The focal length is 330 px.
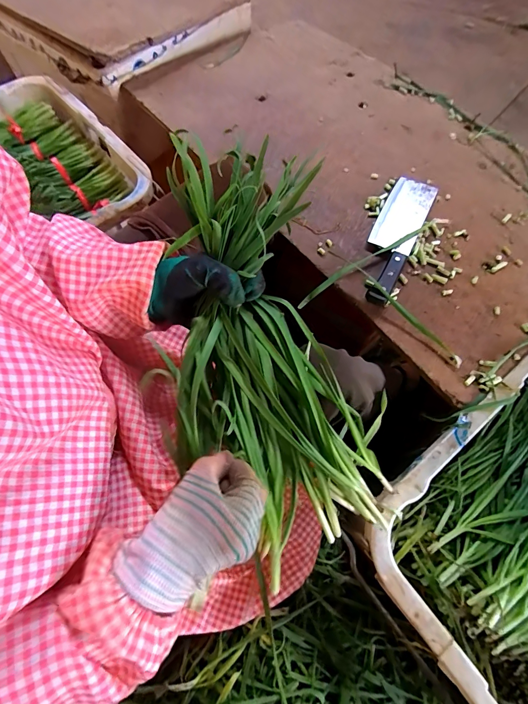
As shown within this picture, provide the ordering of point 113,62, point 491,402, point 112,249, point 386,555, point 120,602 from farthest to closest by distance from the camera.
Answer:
point 113,62 → point 491,402 → point 386,555 → point 112,249 → point 120,602

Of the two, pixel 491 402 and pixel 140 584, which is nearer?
pixel 140 584

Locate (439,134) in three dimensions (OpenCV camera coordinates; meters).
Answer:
(0.347, -0.431, 0.659)

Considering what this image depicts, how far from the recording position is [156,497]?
1.089 ft

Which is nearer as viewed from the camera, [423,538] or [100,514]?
[100,514]

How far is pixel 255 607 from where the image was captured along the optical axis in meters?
0.443

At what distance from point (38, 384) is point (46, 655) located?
0.176 meters

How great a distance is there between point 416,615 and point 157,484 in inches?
11.82

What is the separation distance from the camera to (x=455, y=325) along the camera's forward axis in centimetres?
48.2

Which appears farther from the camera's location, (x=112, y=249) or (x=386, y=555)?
(x=386, y=555)

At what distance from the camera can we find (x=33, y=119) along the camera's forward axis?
71.2 cm

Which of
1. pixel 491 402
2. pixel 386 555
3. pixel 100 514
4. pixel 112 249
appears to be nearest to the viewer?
pixel 100 514

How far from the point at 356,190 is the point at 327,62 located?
410mm

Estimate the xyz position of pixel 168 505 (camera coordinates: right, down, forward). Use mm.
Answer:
(-73, 116, 252)

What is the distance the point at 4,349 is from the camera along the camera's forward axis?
0.228 metres

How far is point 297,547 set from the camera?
0.468 m

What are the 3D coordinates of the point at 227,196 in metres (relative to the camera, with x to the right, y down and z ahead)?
(-0.036, -0.154, 0.330)

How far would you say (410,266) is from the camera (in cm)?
51.7

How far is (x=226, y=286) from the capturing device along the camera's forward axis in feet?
1.026

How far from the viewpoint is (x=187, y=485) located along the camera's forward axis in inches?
10.26

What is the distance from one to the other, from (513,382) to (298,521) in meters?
0.355

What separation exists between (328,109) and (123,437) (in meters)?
0.719

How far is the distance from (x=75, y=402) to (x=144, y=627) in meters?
0.166
